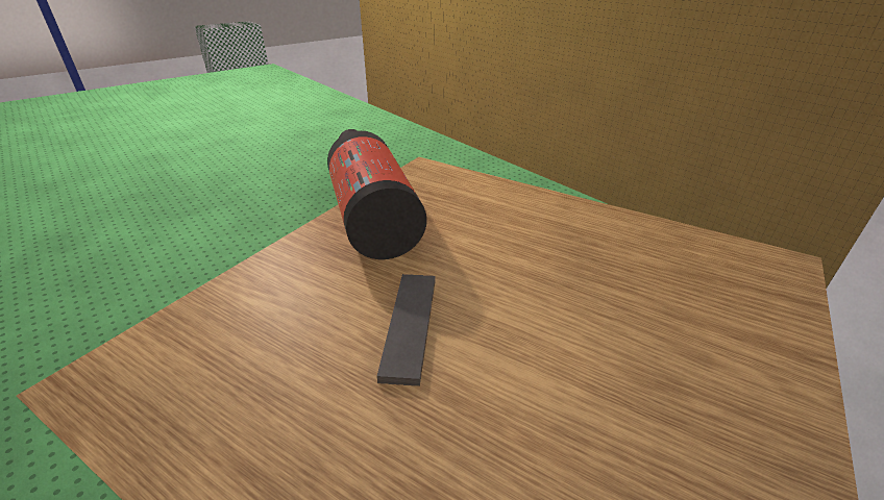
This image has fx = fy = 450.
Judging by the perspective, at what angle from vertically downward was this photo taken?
approx. 56 degrees
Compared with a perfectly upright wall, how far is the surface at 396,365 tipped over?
approx. 90 degrees
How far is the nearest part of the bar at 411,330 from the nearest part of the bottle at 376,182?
approx. 32mm
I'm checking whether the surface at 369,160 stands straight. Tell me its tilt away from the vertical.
approx. 88 degrees
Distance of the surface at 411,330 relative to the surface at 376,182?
approx. 123mm
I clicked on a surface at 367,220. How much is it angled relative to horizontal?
approx. 90 degrees
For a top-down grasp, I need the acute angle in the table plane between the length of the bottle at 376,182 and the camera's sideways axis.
approx. 72 degrees
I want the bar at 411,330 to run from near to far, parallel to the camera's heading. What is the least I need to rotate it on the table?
approx. 4 degrees
